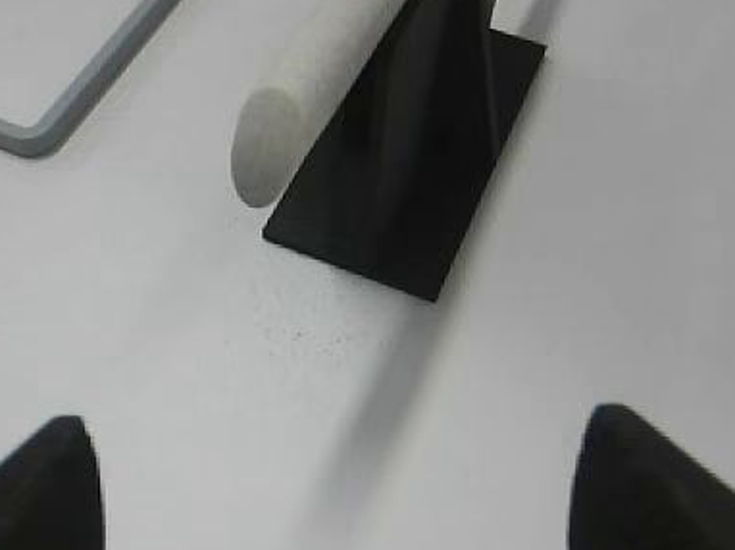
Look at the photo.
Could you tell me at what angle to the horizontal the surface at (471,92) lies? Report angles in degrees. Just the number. 89
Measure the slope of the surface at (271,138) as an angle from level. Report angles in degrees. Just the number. 51
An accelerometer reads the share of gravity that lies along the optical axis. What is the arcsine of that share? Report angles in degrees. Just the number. 57
